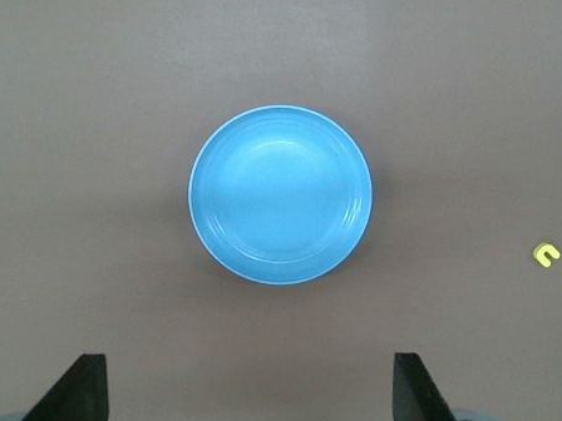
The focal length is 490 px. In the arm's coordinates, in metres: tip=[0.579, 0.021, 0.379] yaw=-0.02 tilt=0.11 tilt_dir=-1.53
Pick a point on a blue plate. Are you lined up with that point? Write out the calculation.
Blue plate: pixel (280, 182)
Where the gripper would land: (270, 171)
Error right in the image ≈ 0.010 m
Error up in the image ≈ -0.013 m
Image right, in the arm's axes = (cos(yaw), sin(yaw)) = (cos(-0.02), sin(-0.02)) = (1.000, -0.020)
Image up, in the arm's axes = (-sin(yaw), cos(yaw)) = (0.020, 1.000)
Move = error right · image right + error up · image up = 0.010 · (1.000, -0.020) + (-0.013) · (0.020, 1.000) = (0.010, -0.013) m
Target = tip + move = (0.579, 0.021) + (0.010, -0.013) = (0.589, 0.008) m
Distance to move = √(0.010² + (-0.013)²) = 0.016 m
Lined up (within 0.02 m)? 0.016 < 0.02, so yes
